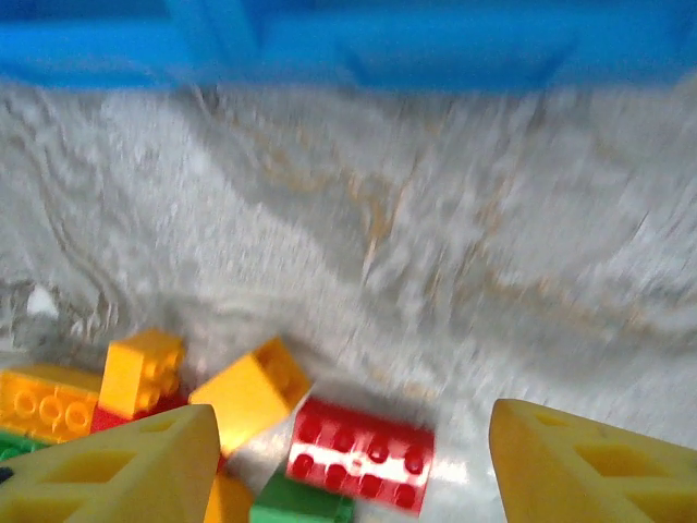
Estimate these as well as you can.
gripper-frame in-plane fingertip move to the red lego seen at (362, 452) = 0.5 cm to the right, 8.4 cm down
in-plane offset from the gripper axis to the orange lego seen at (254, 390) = 4.2 cm to the left, 5.6 cm down
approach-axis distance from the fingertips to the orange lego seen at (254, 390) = 7.3 cm
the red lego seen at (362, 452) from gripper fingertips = 10.6 cm
